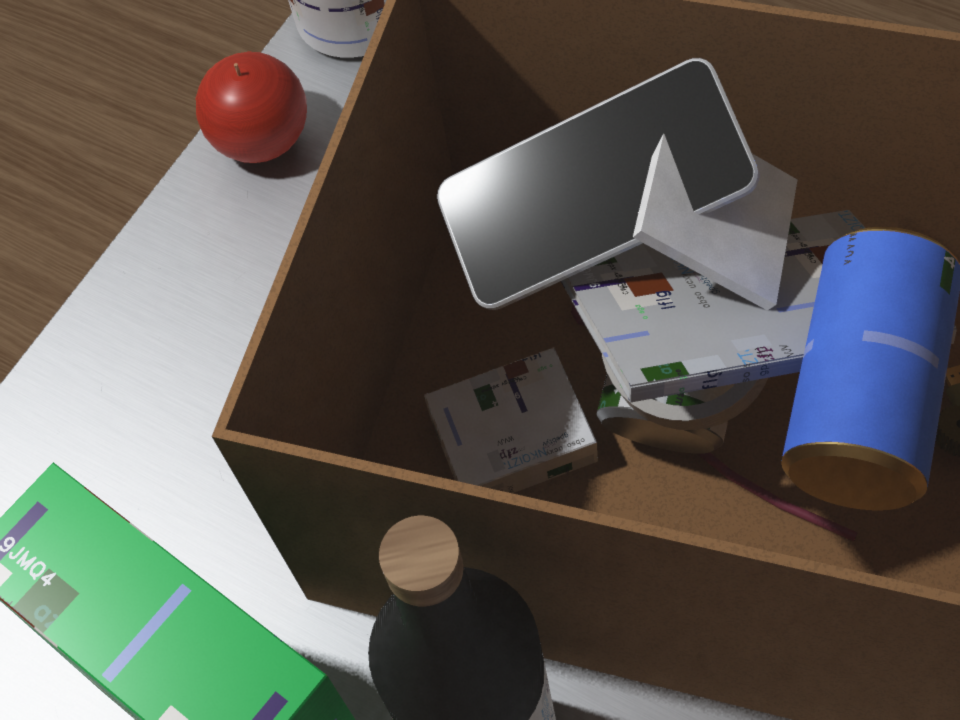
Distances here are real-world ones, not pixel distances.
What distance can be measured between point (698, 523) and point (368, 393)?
0.687 feet

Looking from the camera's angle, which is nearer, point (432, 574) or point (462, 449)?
point (432, 574)

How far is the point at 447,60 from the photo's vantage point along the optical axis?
87.7 centimetres

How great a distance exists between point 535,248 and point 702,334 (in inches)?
3.90

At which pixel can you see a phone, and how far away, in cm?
(592,183), 76.8 cm

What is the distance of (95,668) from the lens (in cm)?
64.6

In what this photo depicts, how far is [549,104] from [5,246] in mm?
1444

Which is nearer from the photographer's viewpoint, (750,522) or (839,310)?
(839,310)

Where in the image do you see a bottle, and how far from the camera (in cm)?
(452,635), 59.7 cm

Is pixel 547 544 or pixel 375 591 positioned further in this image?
pixel 375 591

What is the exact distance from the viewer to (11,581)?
0.669 metres

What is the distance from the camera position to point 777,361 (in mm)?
723

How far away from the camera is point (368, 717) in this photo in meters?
0.835

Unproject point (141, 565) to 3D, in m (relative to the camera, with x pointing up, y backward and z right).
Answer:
(-0.092, -0.667, -0.151)

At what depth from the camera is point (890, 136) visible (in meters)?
0.826

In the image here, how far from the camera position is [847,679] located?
2.390ft

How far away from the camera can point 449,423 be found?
0.884 meters

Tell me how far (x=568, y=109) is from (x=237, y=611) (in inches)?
15.08

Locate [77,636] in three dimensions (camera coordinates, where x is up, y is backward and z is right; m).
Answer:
(-0.121, -0.653, -0.176)
